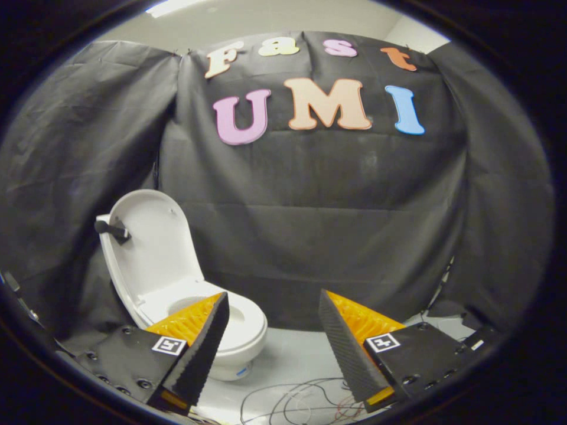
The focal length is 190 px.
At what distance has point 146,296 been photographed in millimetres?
479

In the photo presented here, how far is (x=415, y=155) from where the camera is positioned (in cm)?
63.4

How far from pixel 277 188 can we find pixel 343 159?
0.30 meters

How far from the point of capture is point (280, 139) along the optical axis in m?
0.75

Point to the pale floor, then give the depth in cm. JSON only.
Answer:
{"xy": [290, 353], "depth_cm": 60.9}

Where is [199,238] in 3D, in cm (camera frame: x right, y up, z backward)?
(-41.7, -14.5, -89.5)

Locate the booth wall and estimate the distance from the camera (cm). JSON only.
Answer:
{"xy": [321, 200], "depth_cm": 75.6}

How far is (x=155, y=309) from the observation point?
1.407ft

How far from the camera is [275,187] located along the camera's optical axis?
2.592 ft

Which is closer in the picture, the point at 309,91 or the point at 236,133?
the point at 309,91

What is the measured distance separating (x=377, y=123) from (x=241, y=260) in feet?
3.02

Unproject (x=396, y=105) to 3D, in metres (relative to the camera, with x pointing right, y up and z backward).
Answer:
(0.489, 0.533, -0.604)

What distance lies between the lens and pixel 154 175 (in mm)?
838

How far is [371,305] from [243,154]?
98.2 cm

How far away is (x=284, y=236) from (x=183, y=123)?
0.84m

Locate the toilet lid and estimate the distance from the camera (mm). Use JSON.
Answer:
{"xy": [155, 236], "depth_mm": 577}

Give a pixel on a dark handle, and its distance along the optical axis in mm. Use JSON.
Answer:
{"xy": [111, 228], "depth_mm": 395}

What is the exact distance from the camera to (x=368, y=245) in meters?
0.74

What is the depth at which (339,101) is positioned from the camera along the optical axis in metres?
0.65

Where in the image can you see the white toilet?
(233, 340)
